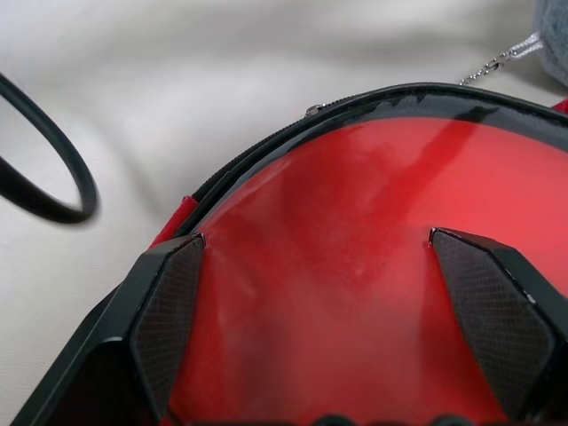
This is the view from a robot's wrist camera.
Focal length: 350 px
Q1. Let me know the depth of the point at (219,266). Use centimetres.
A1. 10.0cm

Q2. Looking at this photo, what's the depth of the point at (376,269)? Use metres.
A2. 0.100m

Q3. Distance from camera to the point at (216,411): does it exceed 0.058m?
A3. yes

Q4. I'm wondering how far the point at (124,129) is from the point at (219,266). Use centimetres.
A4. 10.6cm

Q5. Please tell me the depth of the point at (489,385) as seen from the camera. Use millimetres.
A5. 76mm

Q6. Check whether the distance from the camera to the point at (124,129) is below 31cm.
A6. yes

